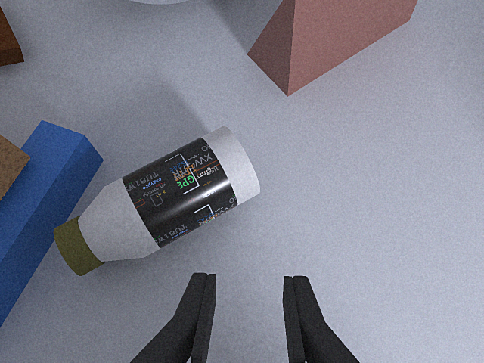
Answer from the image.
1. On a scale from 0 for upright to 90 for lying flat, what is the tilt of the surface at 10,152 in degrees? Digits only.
17
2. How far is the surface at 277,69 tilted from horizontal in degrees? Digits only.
90
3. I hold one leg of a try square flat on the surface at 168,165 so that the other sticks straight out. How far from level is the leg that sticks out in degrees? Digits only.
71
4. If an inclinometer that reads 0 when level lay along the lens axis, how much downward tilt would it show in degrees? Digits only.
64
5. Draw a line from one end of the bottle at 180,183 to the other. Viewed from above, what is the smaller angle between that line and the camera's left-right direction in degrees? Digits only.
30
